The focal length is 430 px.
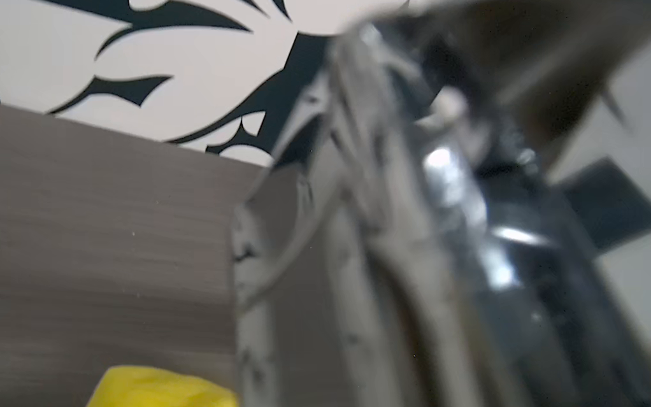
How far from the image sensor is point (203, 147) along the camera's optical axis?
59.5 cm

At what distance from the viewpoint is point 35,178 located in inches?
16.31

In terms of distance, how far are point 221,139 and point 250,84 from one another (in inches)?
3.32

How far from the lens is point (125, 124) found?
1.765 feet

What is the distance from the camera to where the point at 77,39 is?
0.46 m

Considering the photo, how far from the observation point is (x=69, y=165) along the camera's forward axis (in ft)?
1.48

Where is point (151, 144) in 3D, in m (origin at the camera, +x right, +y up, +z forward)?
(-0.232, 0.073, 0.540)

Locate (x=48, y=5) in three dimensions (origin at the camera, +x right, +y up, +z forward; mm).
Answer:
(-300, 202, 427)

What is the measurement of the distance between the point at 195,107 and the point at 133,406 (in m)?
0.40

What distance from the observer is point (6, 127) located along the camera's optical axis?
442 millimetres

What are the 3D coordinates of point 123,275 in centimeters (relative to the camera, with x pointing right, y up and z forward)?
(-19.9, -6.6, 38.9)

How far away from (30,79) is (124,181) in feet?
0.54

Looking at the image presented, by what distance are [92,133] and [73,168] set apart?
0.07 meters

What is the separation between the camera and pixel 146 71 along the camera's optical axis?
0.51 meters

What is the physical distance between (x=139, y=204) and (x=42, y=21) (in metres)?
0.22

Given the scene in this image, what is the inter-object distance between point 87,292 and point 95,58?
27.2 cm

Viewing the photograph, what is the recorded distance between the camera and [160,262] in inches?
16.63

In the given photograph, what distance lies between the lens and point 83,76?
485 mm
